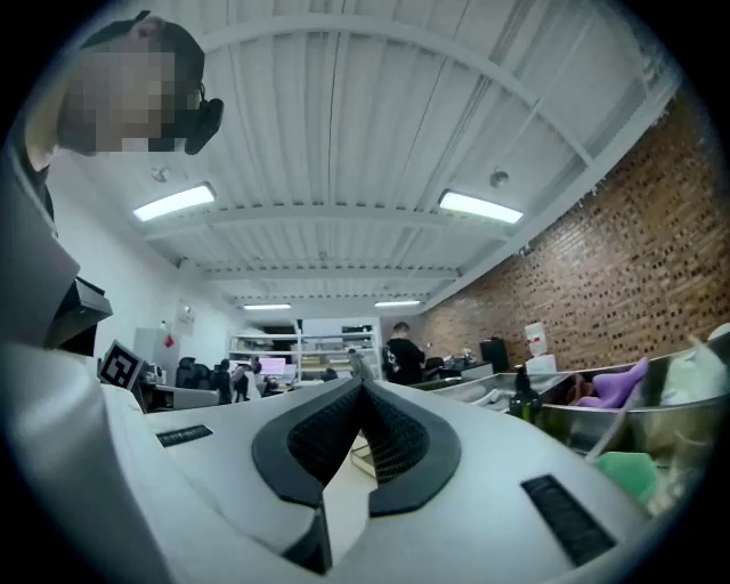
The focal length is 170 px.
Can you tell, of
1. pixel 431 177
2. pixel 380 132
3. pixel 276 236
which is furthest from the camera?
pixel 276 236

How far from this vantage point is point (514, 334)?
292.6 cm

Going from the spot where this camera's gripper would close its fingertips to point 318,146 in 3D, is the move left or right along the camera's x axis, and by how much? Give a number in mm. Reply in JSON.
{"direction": "left", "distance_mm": 468}

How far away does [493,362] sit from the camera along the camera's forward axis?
3.002m

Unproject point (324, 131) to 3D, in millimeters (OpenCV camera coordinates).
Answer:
(-380, -1793, 1524)

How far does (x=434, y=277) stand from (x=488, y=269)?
1551mm

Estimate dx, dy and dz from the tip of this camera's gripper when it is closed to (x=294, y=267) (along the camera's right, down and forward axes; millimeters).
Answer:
(-1709, -678, 4389)

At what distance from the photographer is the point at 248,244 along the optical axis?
3.420 meters

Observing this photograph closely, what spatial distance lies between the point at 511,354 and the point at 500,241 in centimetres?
256.3

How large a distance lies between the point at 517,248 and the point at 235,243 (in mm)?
6046

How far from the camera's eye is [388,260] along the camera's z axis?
436.5 cm

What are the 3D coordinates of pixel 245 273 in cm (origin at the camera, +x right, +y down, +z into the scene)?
(-319.4, -49.4, 440.0)

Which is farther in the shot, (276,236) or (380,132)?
(276,236)

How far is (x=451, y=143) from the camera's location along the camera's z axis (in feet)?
5.008

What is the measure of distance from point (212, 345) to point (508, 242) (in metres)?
8.574

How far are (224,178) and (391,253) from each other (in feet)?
11.857

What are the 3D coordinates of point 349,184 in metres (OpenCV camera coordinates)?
(-0.122, -1.502, 2.212)

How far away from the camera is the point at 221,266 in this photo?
408.1cm

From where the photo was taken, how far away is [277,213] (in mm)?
2542

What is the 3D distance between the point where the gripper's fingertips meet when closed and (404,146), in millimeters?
2375

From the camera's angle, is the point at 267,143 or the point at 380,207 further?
the point at 380,207

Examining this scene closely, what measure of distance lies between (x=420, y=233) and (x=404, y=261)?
1.158m

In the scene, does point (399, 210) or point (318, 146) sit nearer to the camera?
point (318, 146)

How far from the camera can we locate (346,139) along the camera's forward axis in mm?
1598

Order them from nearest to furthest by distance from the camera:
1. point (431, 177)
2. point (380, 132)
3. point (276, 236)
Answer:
1. point (380, 132)
2. point (431, 177)
3. point (276, 236)

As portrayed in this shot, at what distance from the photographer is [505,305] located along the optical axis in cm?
320.8
